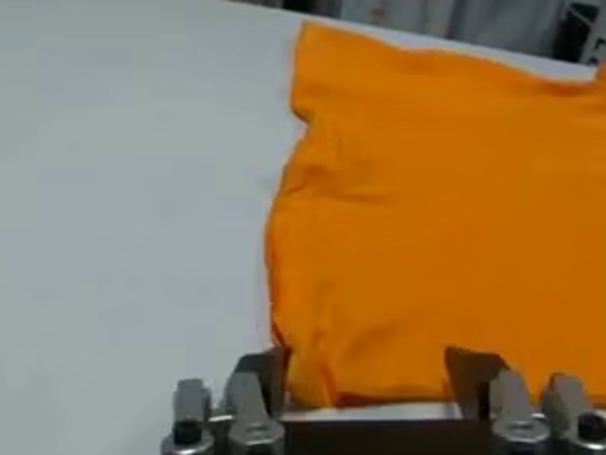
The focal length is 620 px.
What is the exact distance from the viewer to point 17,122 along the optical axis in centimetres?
36.3

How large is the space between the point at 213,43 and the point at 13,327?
0.36 metres

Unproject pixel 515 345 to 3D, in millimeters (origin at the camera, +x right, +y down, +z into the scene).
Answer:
(91, 51, 259)

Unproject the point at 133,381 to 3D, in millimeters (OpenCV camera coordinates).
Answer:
(-59, 54, 219)

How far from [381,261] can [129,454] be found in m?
0.15

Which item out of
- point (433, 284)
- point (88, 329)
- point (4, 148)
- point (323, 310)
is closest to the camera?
point (88, 329)

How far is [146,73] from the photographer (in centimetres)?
45.3

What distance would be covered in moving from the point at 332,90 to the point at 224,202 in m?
0.18

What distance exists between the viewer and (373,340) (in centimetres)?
24.9

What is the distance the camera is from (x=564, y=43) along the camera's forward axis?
1884 millimetres

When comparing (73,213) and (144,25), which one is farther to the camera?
(144,25)

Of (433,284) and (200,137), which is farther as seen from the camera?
(200,137)

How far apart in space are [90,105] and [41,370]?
0.22 meters

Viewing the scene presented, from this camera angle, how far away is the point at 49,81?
16.39 inches

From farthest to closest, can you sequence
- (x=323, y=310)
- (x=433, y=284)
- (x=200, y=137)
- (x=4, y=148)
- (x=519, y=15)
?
(x=519, y=15)
(x=200, y=137)
(x=4, y=148)
(x=433, y=284)
(x=323, y=310)

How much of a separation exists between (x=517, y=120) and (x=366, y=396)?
0.34 m

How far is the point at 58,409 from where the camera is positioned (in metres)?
0.20

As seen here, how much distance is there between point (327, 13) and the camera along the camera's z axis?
5.634 feet

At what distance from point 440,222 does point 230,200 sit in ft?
0.38

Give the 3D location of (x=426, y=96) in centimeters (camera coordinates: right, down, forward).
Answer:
(10.1, -10.7, 49.7)

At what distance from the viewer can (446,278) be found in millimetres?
291

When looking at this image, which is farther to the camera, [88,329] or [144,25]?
[144,25]

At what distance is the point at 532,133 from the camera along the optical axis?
472 mm
